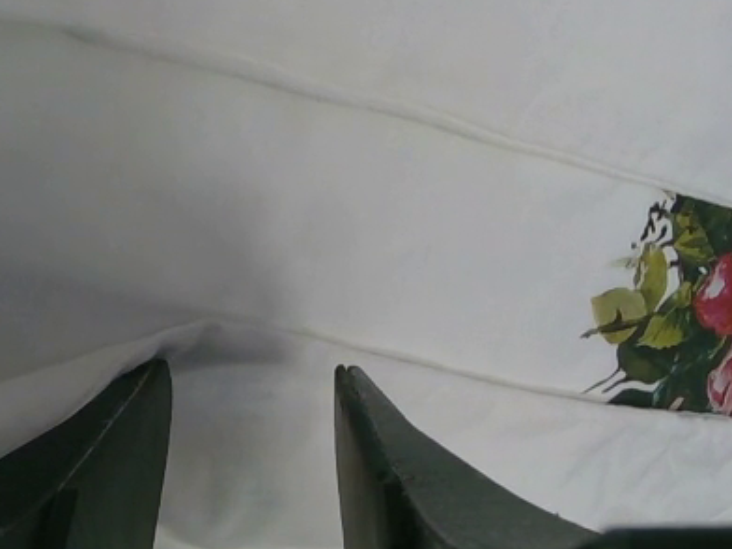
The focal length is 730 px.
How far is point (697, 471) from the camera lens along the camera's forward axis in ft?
1.011

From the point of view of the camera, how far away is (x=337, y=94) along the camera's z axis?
14.9 centimetres

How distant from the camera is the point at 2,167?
116mm

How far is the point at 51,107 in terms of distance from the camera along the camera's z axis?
0.118 meters

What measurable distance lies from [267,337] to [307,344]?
11 millimetres

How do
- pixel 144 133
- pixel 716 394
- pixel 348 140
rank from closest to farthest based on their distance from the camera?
pixel 144 133
pixel 348 140
pixel 716 394

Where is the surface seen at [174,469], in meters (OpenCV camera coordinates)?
(-0.043, 0.044, 0.160)

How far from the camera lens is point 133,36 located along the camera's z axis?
122 mm

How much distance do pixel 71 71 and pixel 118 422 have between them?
5.9cm

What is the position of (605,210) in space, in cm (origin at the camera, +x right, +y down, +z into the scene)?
(6.8, -1.9, 21.6)

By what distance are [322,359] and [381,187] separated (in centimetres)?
4.3

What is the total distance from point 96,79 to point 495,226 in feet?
0.357

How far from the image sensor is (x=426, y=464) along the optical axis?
94 mm

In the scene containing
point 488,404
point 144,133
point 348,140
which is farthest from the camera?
point 488,404

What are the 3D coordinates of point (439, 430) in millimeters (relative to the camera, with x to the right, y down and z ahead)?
(20, 43, 207)

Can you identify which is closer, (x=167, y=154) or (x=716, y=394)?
(x=167, y=154)

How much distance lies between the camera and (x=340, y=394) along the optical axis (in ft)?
0.419

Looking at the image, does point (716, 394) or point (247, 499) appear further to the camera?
point (716, 394)

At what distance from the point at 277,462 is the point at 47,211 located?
0.086 m

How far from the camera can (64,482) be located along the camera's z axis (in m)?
0.081

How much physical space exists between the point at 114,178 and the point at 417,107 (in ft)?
0.227

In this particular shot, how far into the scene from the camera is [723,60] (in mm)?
222
